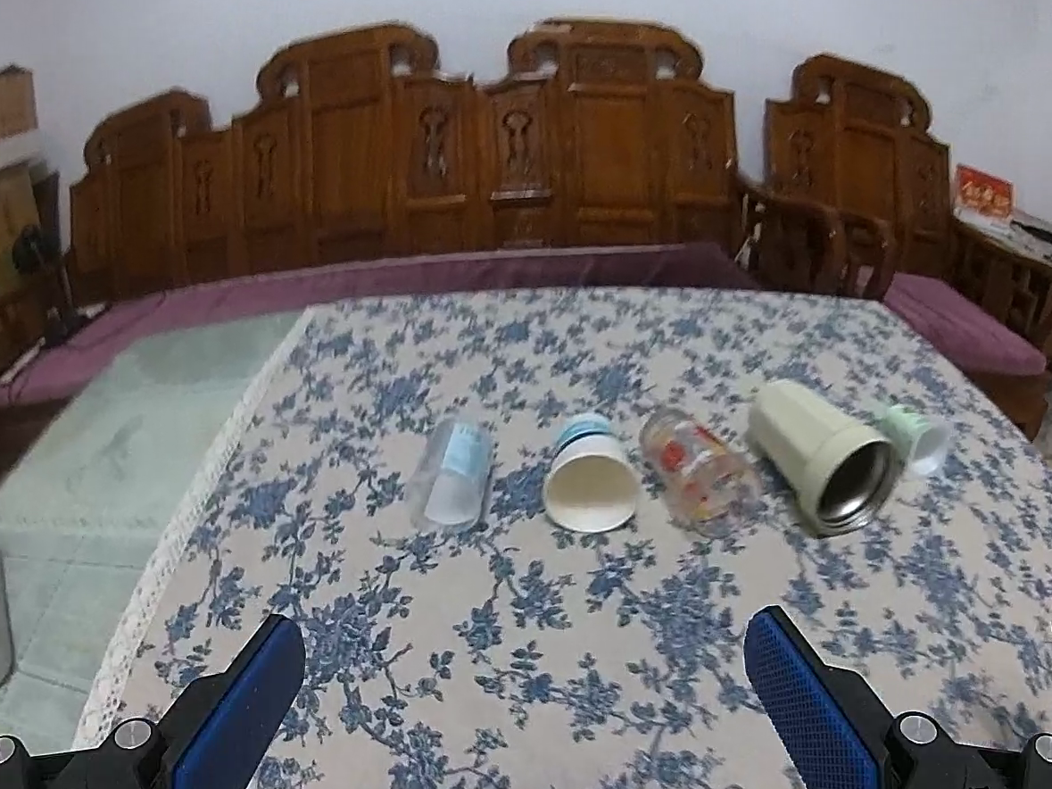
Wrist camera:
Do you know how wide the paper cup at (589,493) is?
Around 0.066 meters.

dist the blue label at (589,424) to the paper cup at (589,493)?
Around 0.062 meters.

